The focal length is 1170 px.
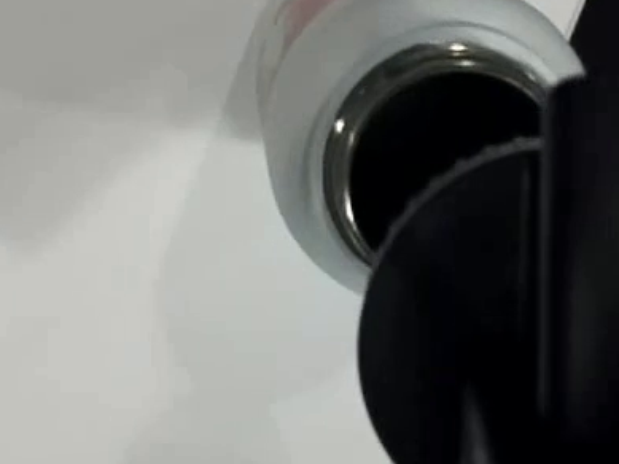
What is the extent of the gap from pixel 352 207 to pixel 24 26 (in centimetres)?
25.9

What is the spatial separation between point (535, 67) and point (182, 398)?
306mm

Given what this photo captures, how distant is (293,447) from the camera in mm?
561

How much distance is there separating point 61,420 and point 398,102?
323mm

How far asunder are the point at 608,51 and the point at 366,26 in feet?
1.59

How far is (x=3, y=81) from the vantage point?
0.50 metres

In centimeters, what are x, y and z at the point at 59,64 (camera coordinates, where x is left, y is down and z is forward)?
(10.4, -6.9, 50.2)

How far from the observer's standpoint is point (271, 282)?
53.6 cm

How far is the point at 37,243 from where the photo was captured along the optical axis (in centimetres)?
52.3

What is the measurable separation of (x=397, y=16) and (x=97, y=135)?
239mm

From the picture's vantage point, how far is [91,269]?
1.732 ft

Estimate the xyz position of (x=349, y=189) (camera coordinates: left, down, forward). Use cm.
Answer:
(-1.0, -1.0, 28.5)

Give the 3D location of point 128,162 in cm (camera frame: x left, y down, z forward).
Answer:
(7.8, -2.9, 51.6)

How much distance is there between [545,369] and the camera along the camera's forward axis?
14.9 cm

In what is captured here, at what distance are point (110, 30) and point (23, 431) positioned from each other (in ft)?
0.62

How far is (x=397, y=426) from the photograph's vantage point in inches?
7.44

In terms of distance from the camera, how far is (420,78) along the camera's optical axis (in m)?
0.28

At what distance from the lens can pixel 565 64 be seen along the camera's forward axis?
0.30 m
